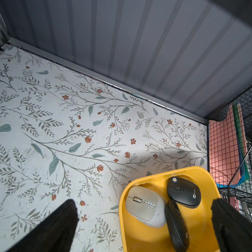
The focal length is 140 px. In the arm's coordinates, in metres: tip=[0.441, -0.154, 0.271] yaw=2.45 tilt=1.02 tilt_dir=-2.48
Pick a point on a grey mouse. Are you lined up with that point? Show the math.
Grey mouse: pixel (142, 205)
Where the gripper would land if lowered vertically: (103, 209)
Gap right in the picture ≈ 0.075 m
Gap up in the picture ≈ 0.006 m
Picture right, in the arm's axes = (cos(yaw), sin(yaw)) = (cos(2.45), sin(2.45)) = (-0.770, 0.638)
Picture up, in the arm's axes = (-sin(yaw), cos(yaw)) = (-0.638, -0.770)
Move = gap right * picture right + gap up * picture up = 0.075 * (-0.770, 0.638) + 0.006 * (-0.638, -0.770) = (-0.062, 0.043) m
Goal = tip + move = (0.441, -0.154) + (-0.062, 0.043) = (0.379, -0.111) m
Length of the move = sqrt((-0.062)^2 + 0.043^2) = 0.075 m
Lined up (within 0.02 m)? 0.075 >= 0.02, so no
